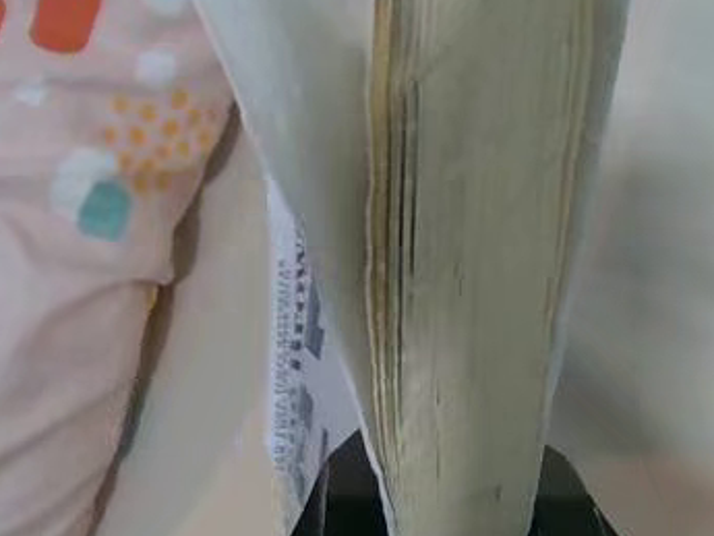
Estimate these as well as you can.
Question: Compute the depth of the spot at pixel column 40, row 338 in camera coordinates.
Answer: 35.2 centimeters.

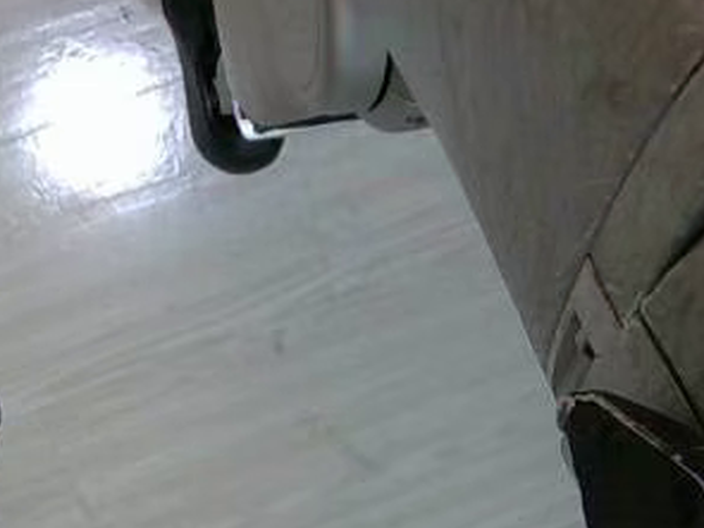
Question: Compute the depth of the spot at pixel column 268, row 194 in camera coordinates.
Answer: 61.4 centimeters.

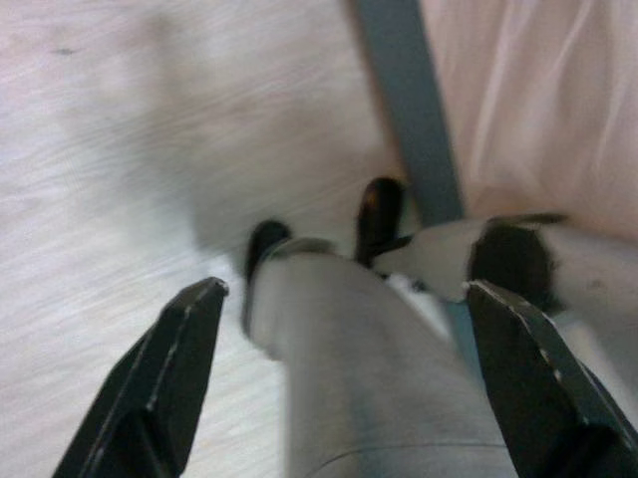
Question: Compute the depth of the pale wood floor at column 120, row 149 in camera coordinates.
Answer: 57.9 centimeters.

